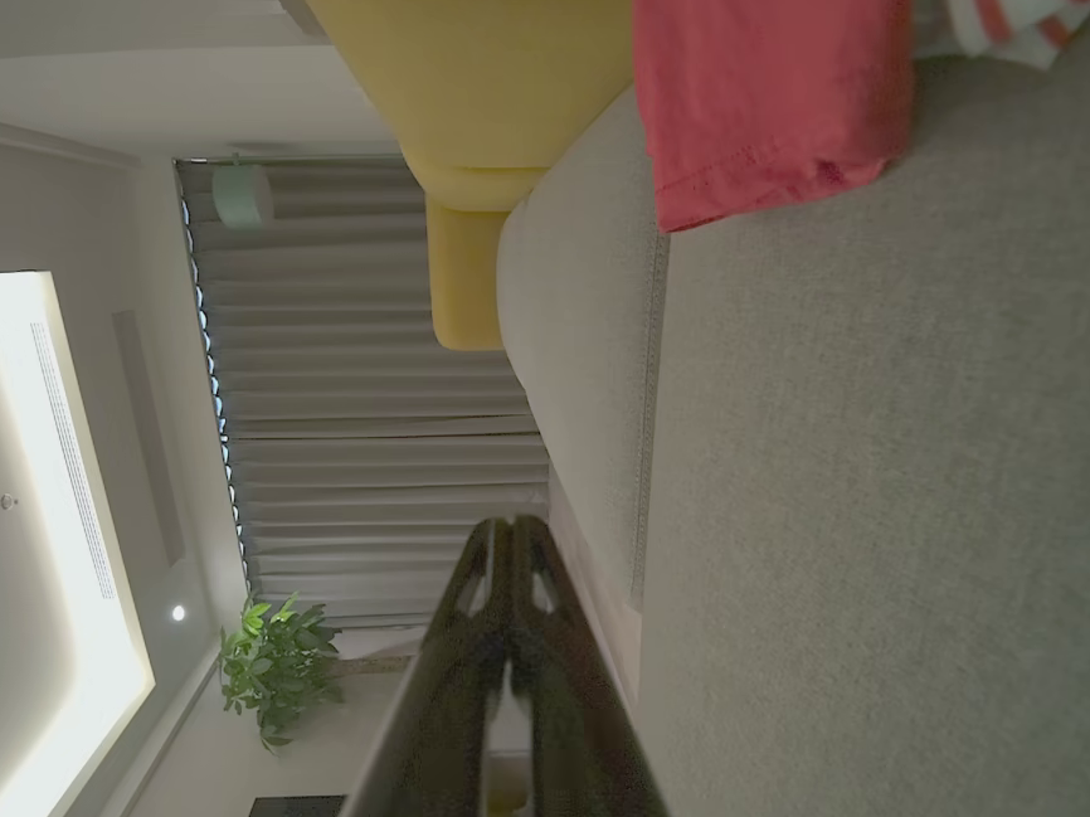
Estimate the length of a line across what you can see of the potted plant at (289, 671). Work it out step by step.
Actual span ≈ 58.7 cm
Edge pixels: (220, 680), (330, 667)
Apparent span = √((330 − 220)² + (680 − 667)²) = 111 px
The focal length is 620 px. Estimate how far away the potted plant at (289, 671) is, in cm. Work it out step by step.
Distance = focal length × actual span ÷ apparent span = 620 × 58.7 ÷ 111 = 327.9 cm
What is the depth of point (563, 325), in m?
0.800
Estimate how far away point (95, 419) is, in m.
3.024
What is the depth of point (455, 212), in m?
2.541
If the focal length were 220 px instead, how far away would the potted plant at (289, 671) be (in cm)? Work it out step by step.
Distance = focal length × actual span ÷ apparent span = 220 × 58.7 ÷ 111 = 116.3 cm
